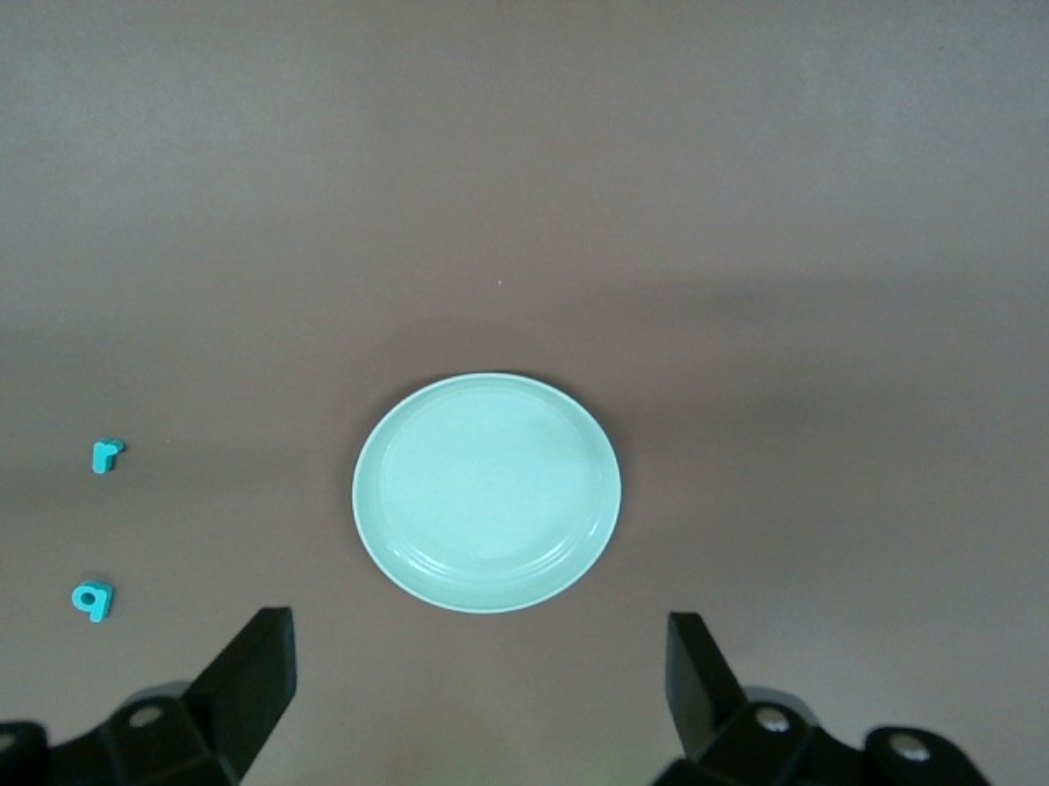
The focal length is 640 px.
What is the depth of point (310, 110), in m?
0.402
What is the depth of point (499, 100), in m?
0.408
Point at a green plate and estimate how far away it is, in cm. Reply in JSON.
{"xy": [485, 478], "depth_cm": 48.9}
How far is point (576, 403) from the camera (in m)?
0.453
